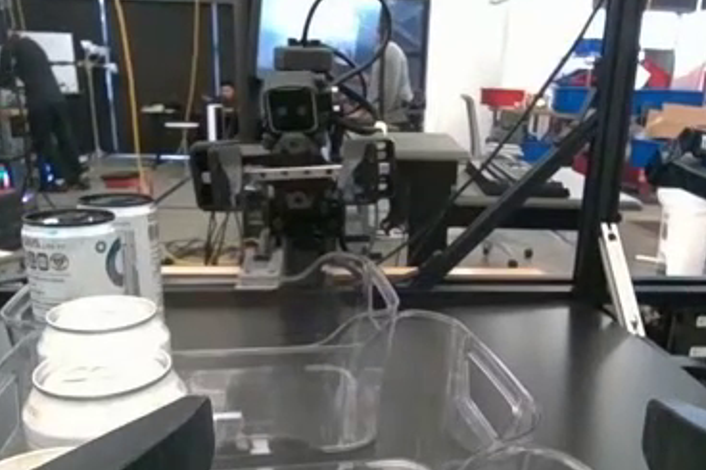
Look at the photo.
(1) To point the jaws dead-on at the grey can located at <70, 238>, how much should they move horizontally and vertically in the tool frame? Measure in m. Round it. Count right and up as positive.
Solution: [-0.20, -0.03]
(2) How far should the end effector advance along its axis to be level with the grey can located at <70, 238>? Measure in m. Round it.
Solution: 0.27
